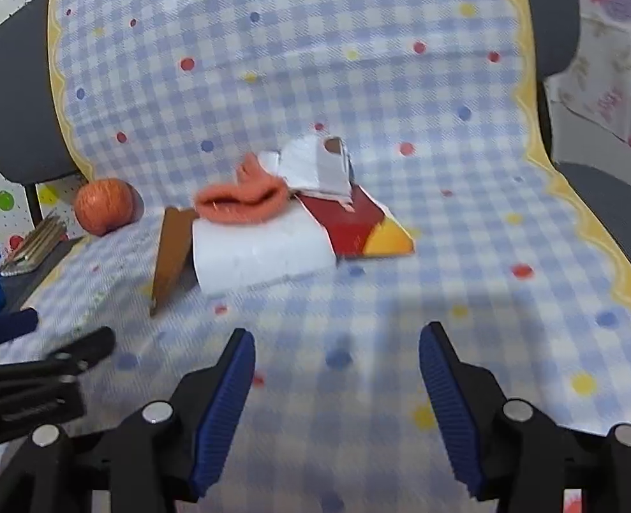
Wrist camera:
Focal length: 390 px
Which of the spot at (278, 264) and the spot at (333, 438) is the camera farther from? I'd go with the spot at (278, 264).
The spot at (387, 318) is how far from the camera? Roughly 0.248 m from the viewpoint.
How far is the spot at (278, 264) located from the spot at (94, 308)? approx 0.181 m
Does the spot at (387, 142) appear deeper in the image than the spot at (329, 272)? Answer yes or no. yes
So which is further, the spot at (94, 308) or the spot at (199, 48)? The spot at (199, 48) is further away.
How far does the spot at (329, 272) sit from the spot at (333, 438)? roughly 0.135 m
